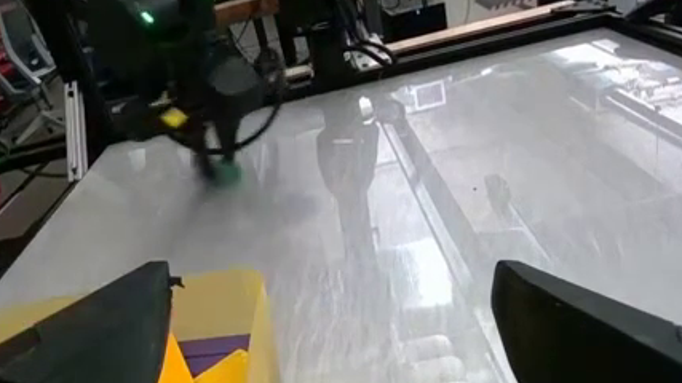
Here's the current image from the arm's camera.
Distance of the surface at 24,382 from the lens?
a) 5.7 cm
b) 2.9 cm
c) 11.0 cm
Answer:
a
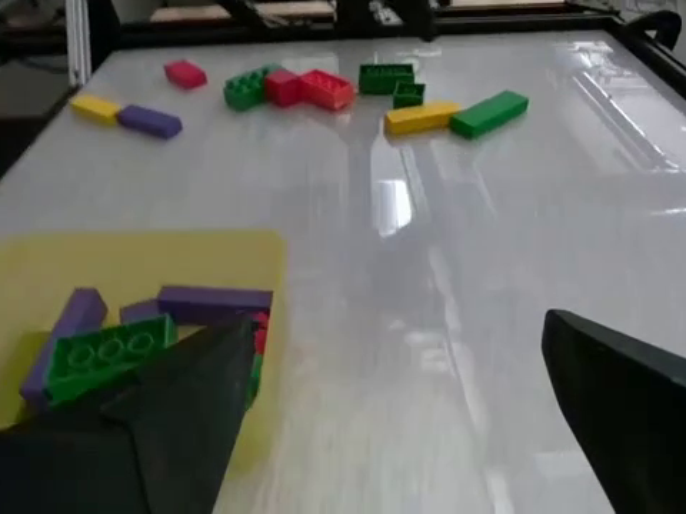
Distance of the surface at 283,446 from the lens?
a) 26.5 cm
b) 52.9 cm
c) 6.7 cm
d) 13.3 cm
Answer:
a
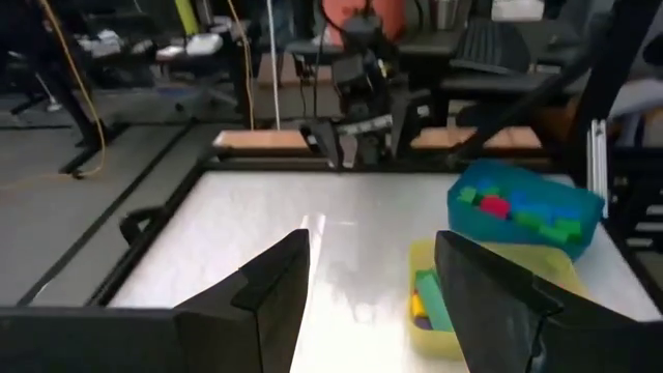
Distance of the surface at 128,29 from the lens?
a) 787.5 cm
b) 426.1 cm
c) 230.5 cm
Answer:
c
